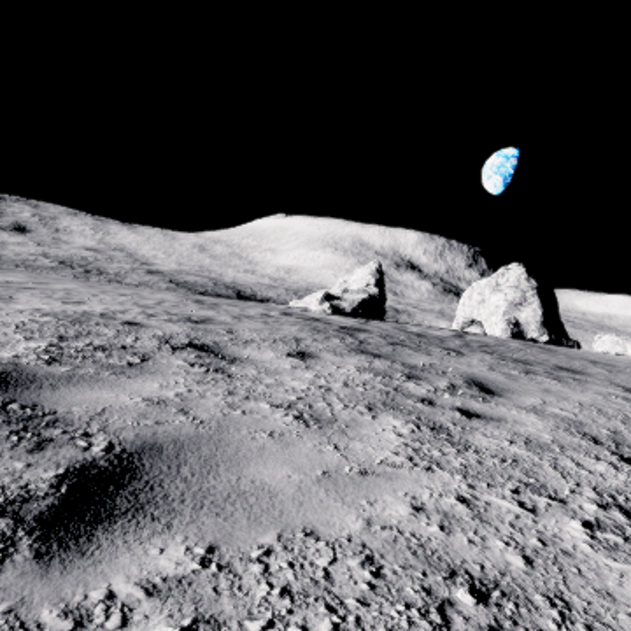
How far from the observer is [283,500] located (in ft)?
7.48

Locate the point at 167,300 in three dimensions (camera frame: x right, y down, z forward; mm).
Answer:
(-3045, -277, 12484)

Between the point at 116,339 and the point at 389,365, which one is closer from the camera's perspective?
the point at 116,339

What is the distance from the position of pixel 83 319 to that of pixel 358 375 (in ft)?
10.4

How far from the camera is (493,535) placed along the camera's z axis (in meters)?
2.12

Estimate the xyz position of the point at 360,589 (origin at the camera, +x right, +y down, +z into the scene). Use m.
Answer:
(0.14, 0.83, 1.68)

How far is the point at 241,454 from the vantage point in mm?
2767

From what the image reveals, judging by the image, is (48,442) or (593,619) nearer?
(593,619)

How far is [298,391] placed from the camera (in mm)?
4279

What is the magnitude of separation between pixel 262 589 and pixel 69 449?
4.27 ft

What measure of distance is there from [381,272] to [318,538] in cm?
4034

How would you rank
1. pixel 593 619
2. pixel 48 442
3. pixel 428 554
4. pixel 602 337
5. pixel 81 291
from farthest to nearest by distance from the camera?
pixel 602 337
pixel 81 291
pixel 48 442
pixel 428 554
pixel 593 619

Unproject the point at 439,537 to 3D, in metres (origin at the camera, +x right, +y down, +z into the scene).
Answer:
(0.48, 0.85, 2.06)

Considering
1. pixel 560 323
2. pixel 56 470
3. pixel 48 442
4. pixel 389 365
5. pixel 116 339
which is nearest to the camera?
pixel 56 470

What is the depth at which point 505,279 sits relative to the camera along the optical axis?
3639cm

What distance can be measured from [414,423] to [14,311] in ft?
15.8

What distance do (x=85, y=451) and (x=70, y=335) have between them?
3.01 m

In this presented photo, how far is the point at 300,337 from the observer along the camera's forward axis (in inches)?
301

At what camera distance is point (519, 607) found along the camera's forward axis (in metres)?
1.64

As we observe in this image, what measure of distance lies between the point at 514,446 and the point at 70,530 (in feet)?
8.37

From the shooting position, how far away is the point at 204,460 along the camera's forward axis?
2638 mm

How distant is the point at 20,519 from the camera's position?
1915mm
